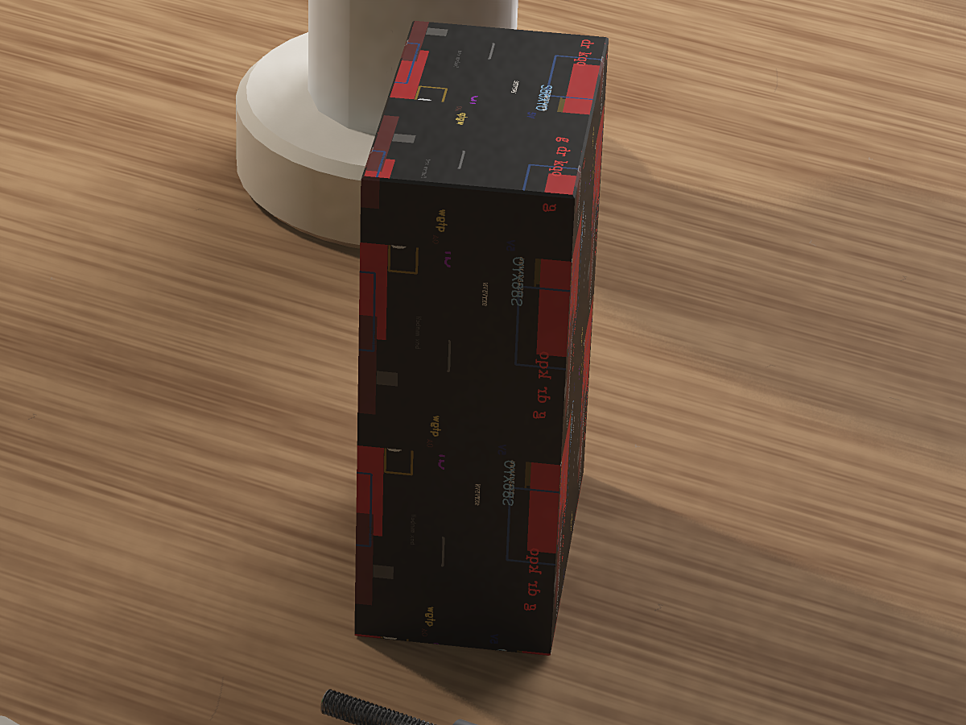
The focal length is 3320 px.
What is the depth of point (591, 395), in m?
1.15
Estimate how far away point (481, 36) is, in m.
1.02
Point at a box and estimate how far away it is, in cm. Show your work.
Pixel: (476, 334)
Opposite edges: (453, 645), (489, 27)
Span in the image = √((489 - 453)² + (645 - 27)²) = 619 px
True span ≈ 19.0 cm
Depth = focal length × true span / span in the image = 3320 × 19.0 / 619 = 101.9 cm
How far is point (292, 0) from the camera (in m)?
1.40
